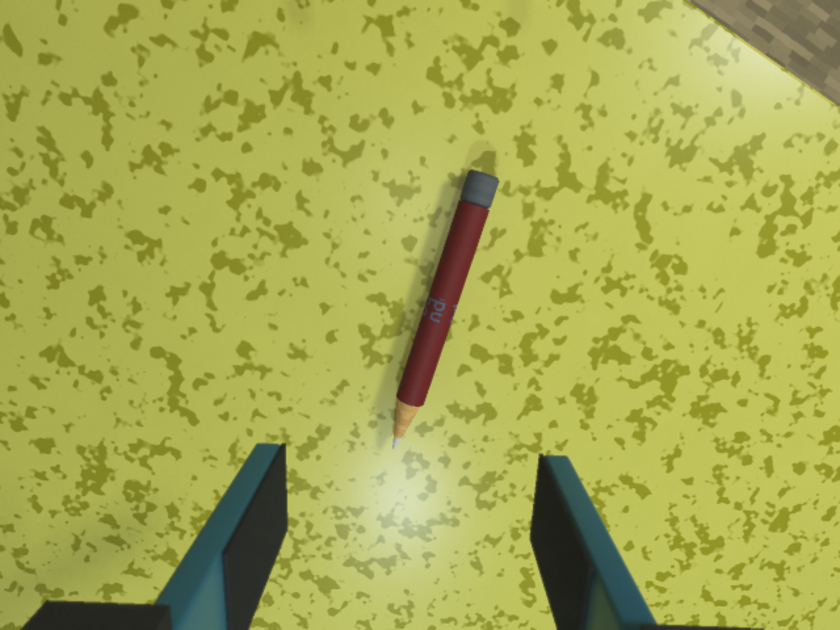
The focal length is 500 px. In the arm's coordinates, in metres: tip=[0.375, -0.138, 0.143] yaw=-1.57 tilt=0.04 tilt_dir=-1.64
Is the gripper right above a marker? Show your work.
Marker: at (444, 295)
Where the gripper would land: (406, 336)
Offset right in the picture ≈ 0.015 m
Offset up in the picture ≈ 0.023 m
Picture right, in the arm's axes = (cos(yaw), sin(yaw)) = (cos(-1.57), sin(-1.57)) = (0.001, -1.000)
Picture up, in the arm's axes = (-sin(yaw), cos(yaw)) = (1.000, 0.001)
Move = offset right * picture right + offset up * picture up = 0.015 * (0.001, -1.000) + 0.023 * (1.000, 0.001) = (0.023, -0.015) m
Goal = tip + move = (0.375, -0.138) + (0.023, -0.015) = (0.398, -0.153) m
Distance to move = sqrt(0.023^2 + (-0.015)^2) = 0.027 m
Lined up (within 0.02 m)? 0.027 >= 0.02, so no
